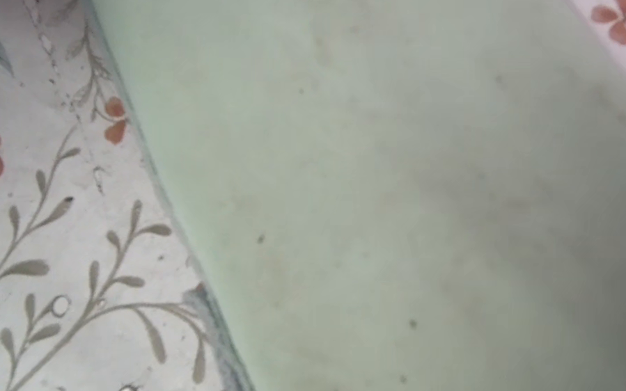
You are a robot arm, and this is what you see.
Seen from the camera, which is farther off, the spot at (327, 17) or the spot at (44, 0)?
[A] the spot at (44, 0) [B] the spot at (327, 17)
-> A
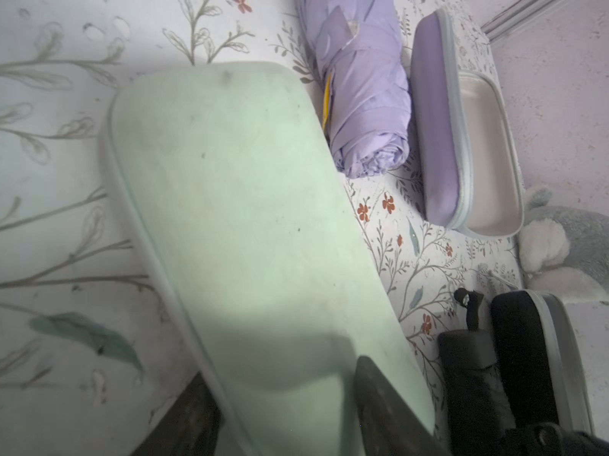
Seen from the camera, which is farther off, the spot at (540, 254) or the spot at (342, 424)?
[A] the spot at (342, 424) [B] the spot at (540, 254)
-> B
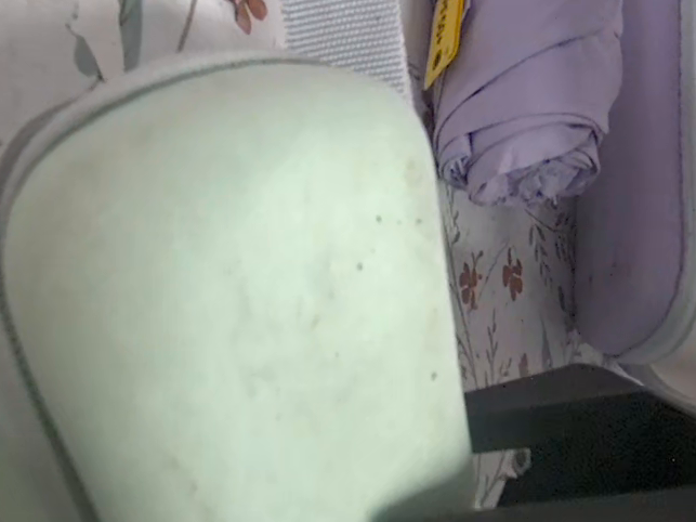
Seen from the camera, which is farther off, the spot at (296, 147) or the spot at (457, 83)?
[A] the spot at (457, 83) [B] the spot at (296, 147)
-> A
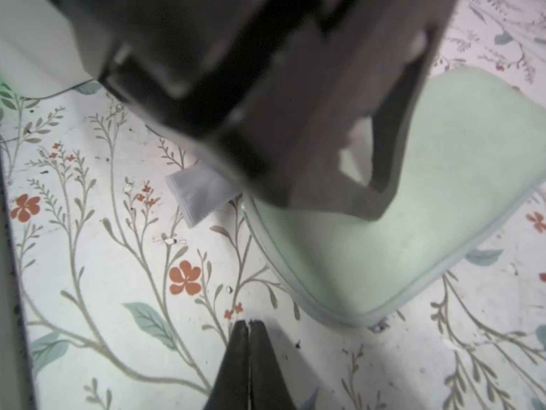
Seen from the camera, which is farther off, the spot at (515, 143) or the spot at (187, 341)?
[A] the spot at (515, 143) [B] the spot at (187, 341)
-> A
